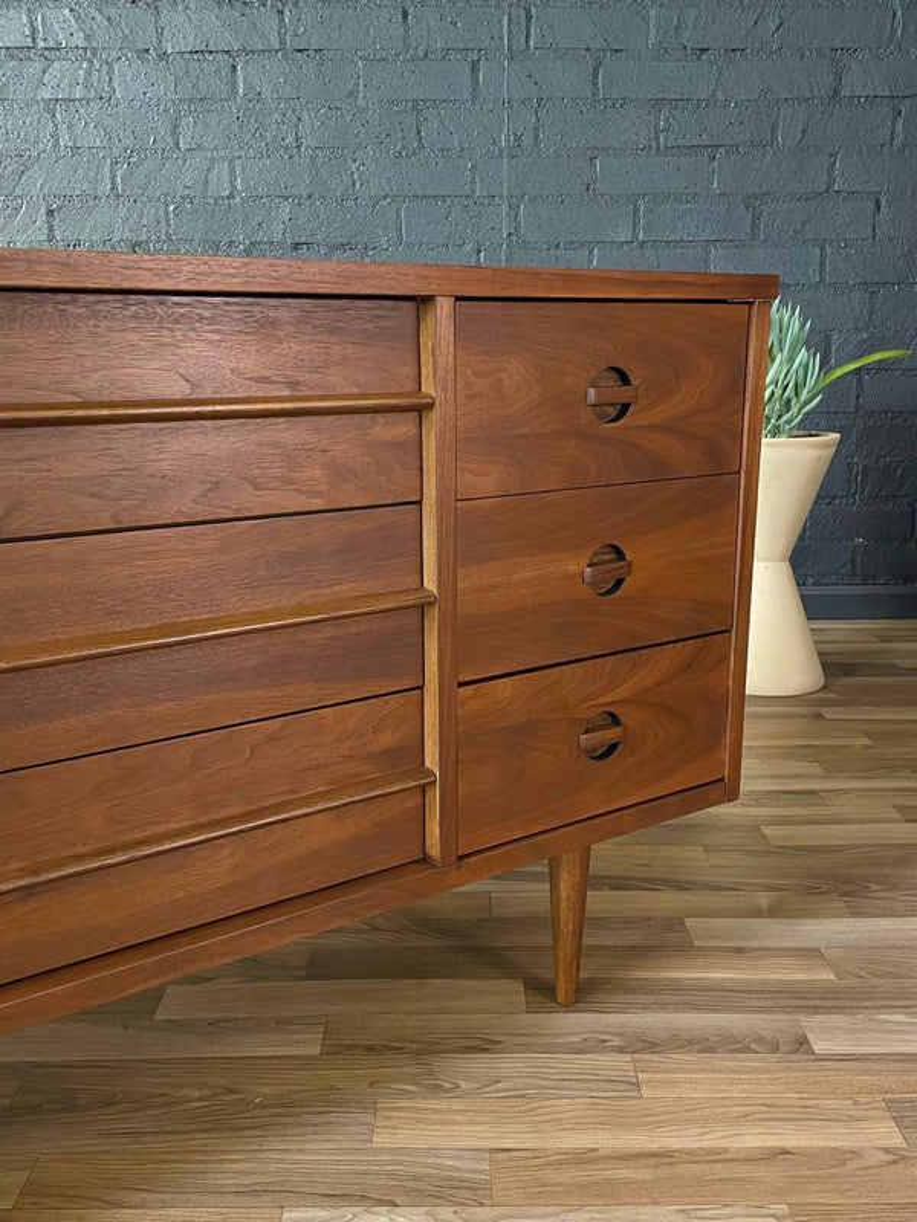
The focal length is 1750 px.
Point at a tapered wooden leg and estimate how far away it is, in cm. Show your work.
Position in the image: (567, 918)
Opposite edges: (564, 1004), (573, 850)
Size in the image = √((573 − 564)² + (1004 − 850)²) = 154 px
Physical size ≈ 18.4 cm
Distance from the camera = focal length × physical size ÷ size in the image = 1750 × 18.4 ÷ 154 = 209.1 cm
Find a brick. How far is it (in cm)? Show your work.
Position in the image: (818, 217)
Opposite edges: (761, 222), (873, 214)
Size in the image = √((873 − 761)² + (222 − 214)²) = 112 px
Physical size ≈ 21.3 cm
Distance from the camera = focal length × physical size ÷ size in the image = 1750 × 21.3 ÷ 112 = 332.8 cm
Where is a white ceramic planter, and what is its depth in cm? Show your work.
Position in the image: (774, 570)
Opposite edges: (777, 695), (792, 439)
Size in the image = √((792 − 777)² + (695 − 439)²) = 256 px
Physical size ≈ 44.3 cm
Distance from the camera = focal length × physical size ÷ size in the image = 1750 × 44.3 ÷ 256 = 302.8 cm
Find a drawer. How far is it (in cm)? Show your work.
Position in the image: (599, 356)
Opposite edges: (459, 405), (743, 381)
Size in the image = √((743 − 459)² + (405 − 381)²) = 285 px
Physical size ≈ 32.0 cm
Distance from the camera = focal length × physical size ÷ size in the image = 1750 × 32.0 ÷ 285 = 196.5 cm
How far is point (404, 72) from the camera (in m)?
3.20
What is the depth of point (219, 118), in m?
3.19
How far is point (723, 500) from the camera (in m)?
2.09
